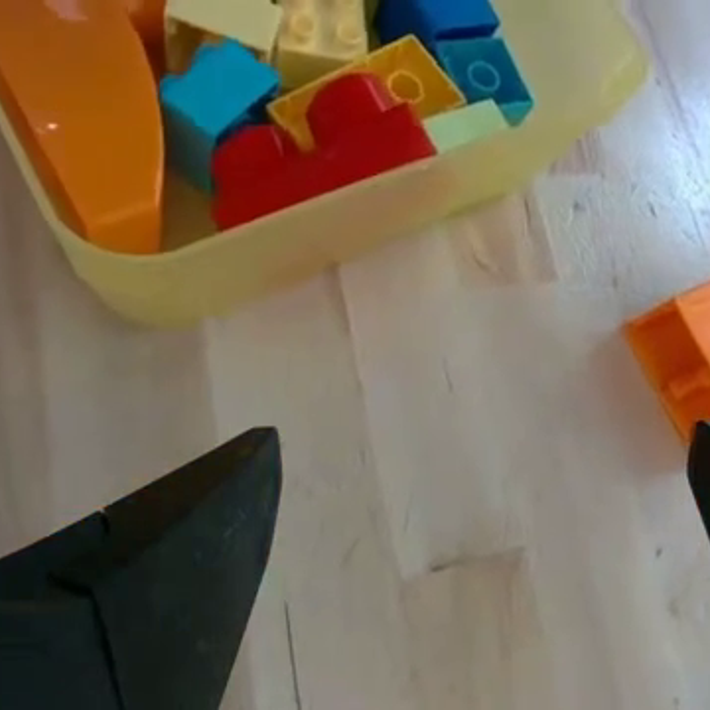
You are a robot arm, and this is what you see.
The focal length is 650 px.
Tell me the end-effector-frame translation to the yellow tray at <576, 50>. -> right 3.6 cm, up 7.5 cm, forward 15.2 cm
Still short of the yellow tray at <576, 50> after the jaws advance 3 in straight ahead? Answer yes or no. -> yes
